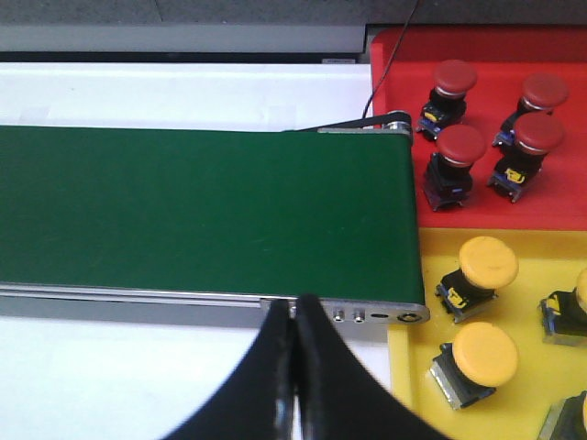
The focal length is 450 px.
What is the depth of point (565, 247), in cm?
37.4
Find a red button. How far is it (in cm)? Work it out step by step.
Position in the image: (455, 75)
Opposite edges: (434, 77), (476, 77)
Apparent span = 476 - 434 = 42 px
Actual span: about 3.6 cm
Depth = focal length * actual span / apparent span = 450 * 3.6 / 42 = 38.6 cm
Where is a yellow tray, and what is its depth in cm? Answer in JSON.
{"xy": [551, 375], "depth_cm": 33.4}
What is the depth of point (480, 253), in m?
0.306
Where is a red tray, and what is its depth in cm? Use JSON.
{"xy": [506, 54], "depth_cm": 50.5}
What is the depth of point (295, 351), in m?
0.089
